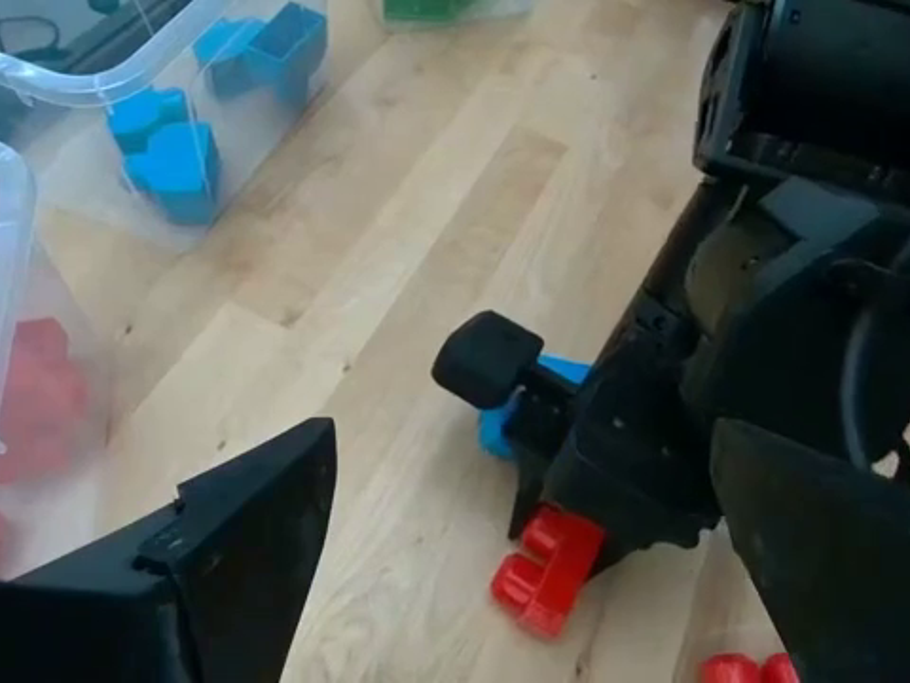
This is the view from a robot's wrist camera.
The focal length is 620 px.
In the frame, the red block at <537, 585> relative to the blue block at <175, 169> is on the right.
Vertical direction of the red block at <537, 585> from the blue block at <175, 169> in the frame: down
